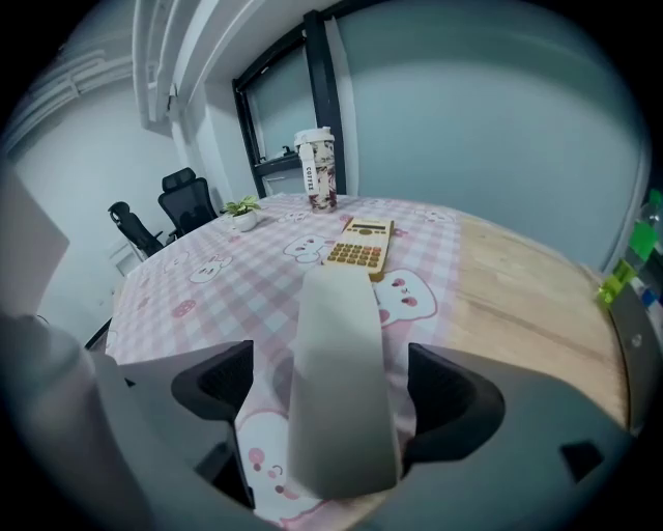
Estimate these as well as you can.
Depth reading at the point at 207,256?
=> 0.286 meters
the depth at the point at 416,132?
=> 0.517 meters
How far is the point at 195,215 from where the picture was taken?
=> 1.239 meters
